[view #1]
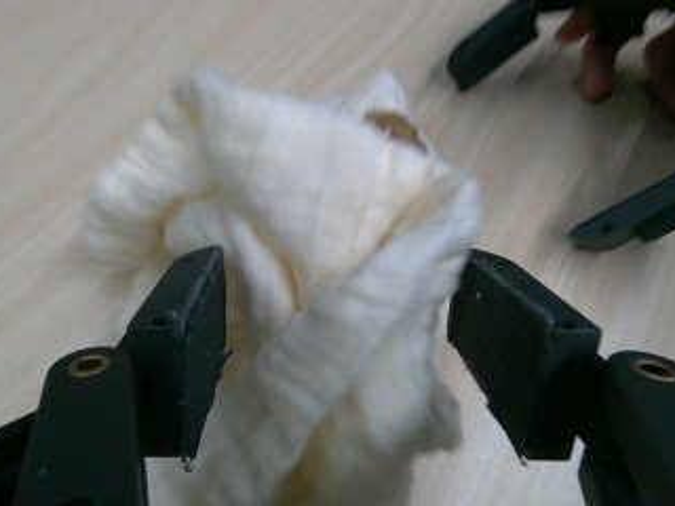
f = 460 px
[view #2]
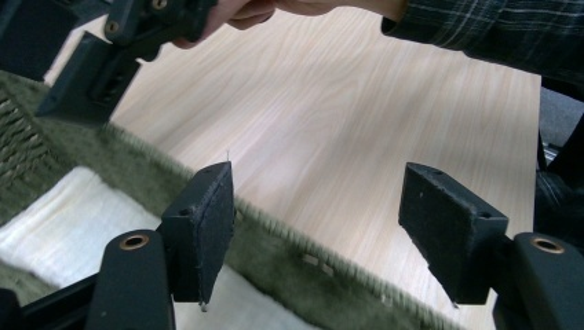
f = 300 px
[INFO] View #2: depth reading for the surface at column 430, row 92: 40.7 cm
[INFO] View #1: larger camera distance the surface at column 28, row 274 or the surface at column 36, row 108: the surface at column 36, row 108
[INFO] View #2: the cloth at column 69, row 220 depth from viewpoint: 25.0 cm
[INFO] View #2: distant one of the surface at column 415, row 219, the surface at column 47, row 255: the surface at column 47, row 255
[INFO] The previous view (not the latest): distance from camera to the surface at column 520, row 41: 21.2 cm
